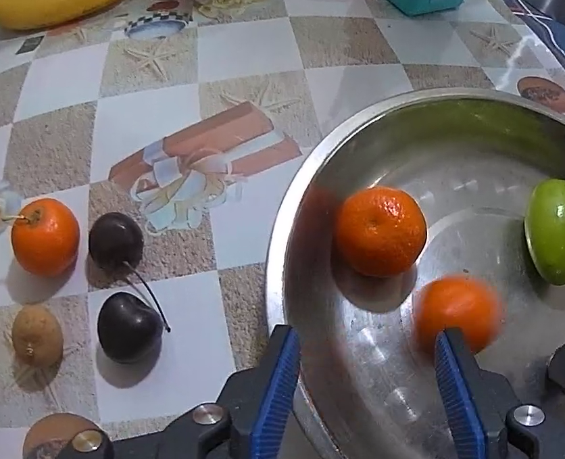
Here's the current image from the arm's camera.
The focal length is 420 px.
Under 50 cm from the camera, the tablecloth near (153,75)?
Yep.

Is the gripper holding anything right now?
No, its fingers are open, and a blurred orange fruit is in the bowl near one fingertip.

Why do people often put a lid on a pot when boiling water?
A lid keeps heat in, so the water boils faster.

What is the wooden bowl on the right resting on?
The bowl is shiny metal, not wooden, and it rests on a checkered, patterned tablecloth.

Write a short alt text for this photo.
Robot gripper beside fruit and a metal bowl

